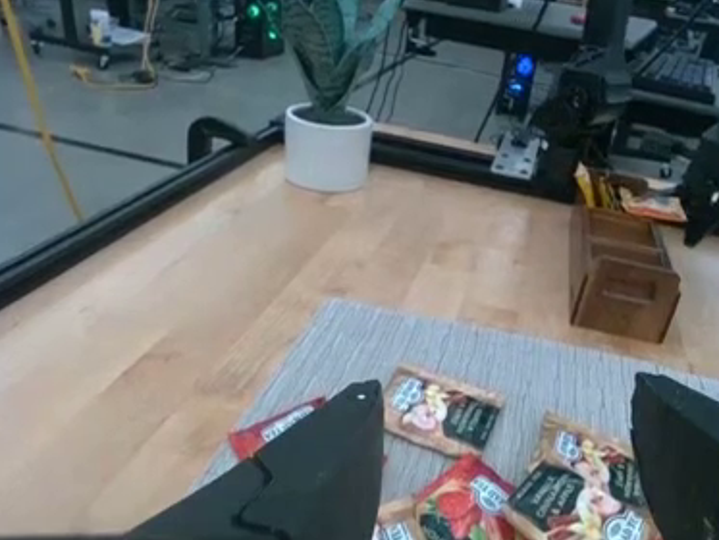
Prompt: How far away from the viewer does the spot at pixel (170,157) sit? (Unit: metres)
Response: 3.02

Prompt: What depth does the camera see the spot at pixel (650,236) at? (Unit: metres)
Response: 0.54

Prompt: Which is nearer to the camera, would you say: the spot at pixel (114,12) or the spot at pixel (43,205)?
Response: spot at pixel (43,205)

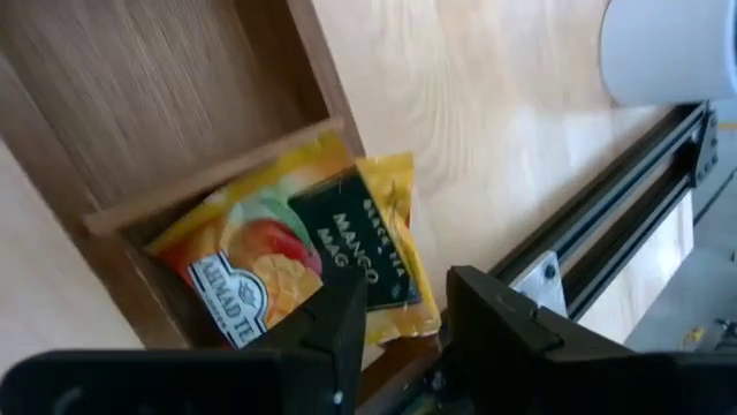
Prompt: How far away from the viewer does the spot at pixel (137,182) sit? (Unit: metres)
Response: 0.13

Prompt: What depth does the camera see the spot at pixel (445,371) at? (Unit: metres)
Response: 0.20

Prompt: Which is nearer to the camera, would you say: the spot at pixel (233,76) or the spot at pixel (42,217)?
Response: spot at pixel (42,217)

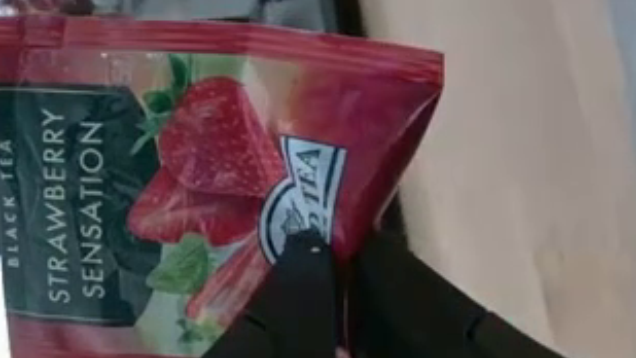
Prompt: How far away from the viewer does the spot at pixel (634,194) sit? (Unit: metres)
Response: 0.23

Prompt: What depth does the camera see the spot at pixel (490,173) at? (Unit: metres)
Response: 0.31

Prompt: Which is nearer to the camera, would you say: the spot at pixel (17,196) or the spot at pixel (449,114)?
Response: spot at pixel (17,196)

